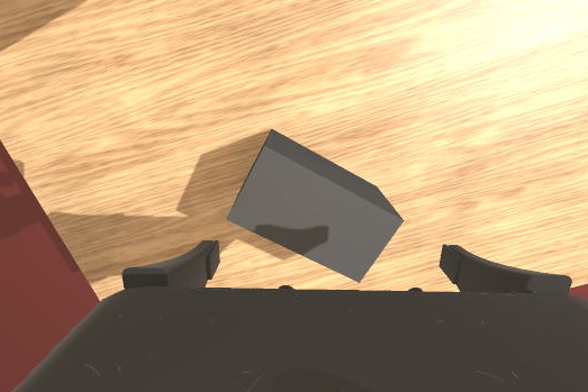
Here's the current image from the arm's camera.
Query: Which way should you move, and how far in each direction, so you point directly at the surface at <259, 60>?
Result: Left 4.3 cm; up 8.9 cm
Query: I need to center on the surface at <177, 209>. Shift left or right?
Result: Left
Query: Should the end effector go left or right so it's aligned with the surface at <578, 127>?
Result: Right
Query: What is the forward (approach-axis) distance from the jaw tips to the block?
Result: Approximately 6.2 cm
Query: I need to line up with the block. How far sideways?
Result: Left 0.4 cm
